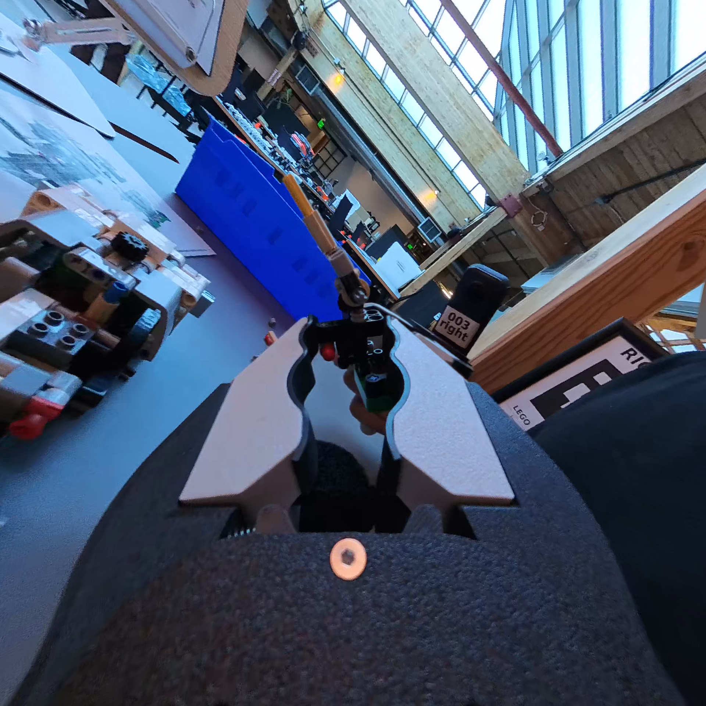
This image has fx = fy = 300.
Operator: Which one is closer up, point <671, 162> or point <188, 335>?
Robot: point <188, 335>
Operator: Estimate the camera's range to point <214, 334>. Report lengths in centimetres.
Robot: 25.9 centimeters
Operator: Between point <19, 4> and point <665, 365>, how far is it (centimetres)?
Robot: 441.2 centimeters
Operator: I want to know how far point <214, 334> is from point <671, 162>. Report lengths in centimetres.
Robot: 440.7 centimeters
